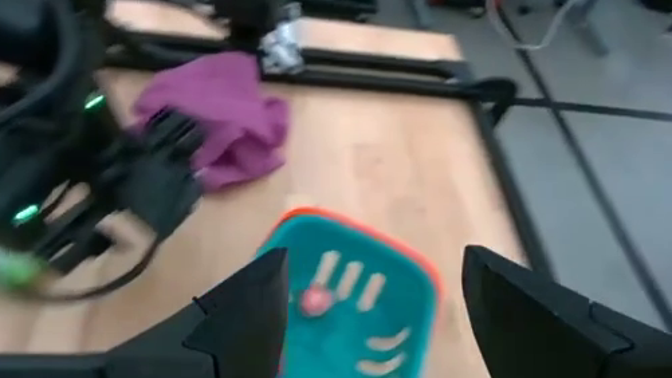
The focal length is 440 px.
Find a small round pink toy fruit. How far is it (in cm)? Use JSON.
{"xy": [318, 296], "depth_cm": 43.3}
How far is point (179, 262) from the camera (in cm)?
46.1
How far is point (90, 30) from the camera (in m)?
0.242
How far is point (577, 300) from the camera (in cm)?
7.4
